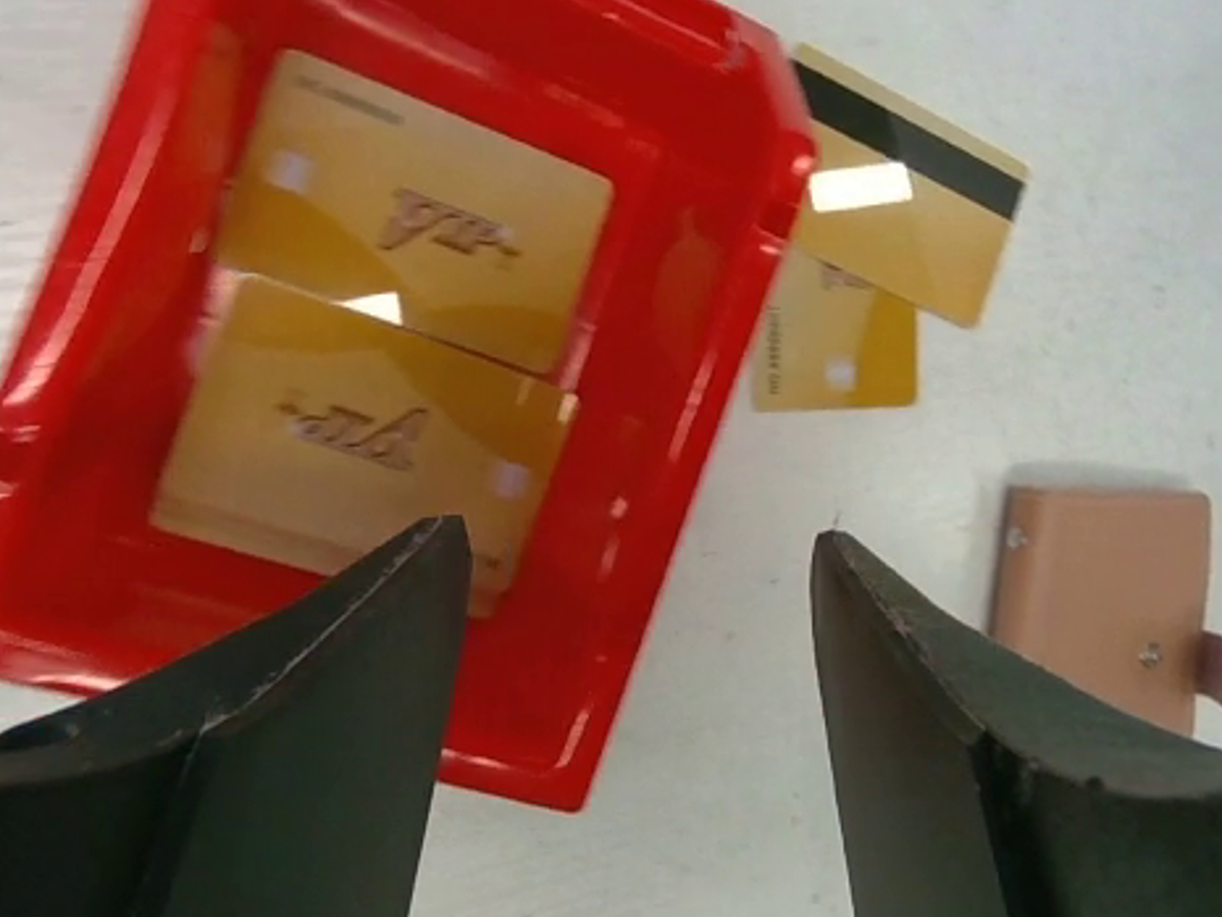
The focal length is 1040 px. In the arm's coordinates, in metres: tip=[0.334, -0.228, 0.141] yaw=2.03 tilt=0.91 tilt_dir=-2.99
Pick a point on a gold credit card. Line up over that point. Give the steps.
Gold credit card: at (335, 426)
Spot straight below the gripper: (489, 484)
Error right in the image ≈ -0.036 m
Error up in the image ≈ 0.015 m
Image right, in the arm's axes = (cos(yaw), sin(yaw)) = (cos(2.03), sin(2.03)) = (-0.443, 0.896)
Image up, in the arm's axes = (-sin(yaw), cos(yaw)) = (-0.896, -0.443)
Move = error right × image right + error up × image up = -0.036 × (-0.443, 0.896) + 0.015 × (-0.896, -0.443) = (0.003, -0.039) m
New position = tip + move = (0.334, -0.228) + (0.003, -0.039) = (0.337, -0.267) m
Length of the move = √(0.003² + (-0.039)²) = 0.039 m
Lined up to begin with (within 0.02 m)? 0.039 ≥ 0.02, so no
